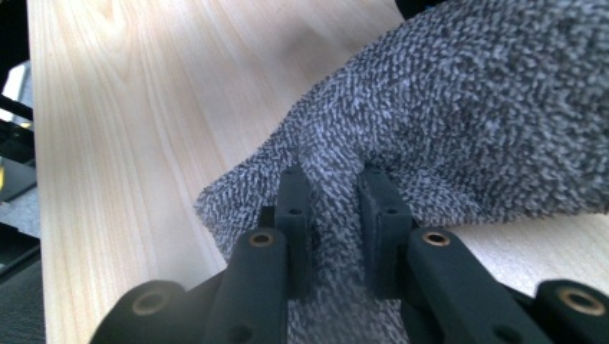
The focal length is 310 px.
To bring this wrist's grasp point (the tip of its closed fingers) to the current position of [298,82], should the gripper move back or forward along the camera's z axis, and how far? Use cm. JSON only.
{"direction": "forward", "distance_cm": 4.9}

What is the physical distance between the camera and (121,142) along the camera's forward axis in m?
0.181

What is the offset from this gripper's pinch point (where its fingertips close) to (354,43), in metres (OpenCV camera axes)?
(0.017, -0.073, 0.049)

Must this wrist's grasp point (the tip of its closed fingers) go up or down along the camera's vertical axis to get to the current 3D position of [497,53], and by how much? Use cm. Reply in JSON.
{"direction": "up", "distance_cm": 3.5}

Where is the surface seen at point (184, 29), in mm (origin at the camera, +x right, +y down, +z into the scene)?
(-79, -94, 204)

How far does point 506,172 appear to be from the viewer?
8.6 cm

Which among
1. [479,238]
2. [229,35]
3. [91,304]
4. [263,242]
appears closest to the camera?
[263,242]

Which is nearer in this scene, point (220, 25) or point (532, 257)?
point (532, 257)

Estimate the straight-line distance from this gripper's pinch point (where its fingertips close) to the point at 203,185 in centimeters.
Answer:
7.2

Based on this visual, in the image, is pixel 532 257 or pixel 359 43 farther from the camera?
pixel 359 43

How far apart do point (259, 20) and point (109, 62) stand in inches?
4.35

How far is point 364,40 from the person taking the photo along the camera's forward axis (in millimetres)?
160

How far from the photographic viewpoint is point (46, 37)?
248 millimetres

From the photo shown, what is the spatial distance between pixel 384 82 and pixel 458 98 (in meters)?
0.020

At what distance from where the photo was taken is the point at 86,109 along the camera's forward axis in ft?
0.659

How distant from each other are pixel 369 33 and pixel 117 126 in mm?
155

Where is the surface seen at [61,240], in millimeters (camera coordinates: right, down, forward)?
(-131, 37, 166)

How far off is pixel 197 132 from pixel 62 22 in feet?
0.622

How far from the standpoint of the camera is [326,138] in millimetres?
93

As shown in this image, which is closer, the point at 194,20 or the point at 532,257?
the point at 532,257

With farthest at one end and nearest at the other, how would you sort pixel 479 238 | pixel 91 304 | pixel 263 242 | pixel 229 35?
pixel 229 35 → pixel 91 304 → pixel 479 238 → pixel 263 242

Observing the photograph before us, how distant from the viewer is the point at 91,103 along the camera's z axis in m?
0.202

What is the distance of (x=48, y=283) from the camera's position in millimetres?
158

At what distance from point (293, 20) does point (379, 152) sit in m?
0.123

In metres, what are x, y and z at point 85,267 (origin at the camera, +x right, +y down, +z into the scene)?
(-0.110, 0.048, 0.155)

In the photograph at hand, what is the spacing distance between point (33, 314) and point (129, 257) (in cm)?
12.9

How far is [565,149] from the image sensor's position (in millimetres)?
78
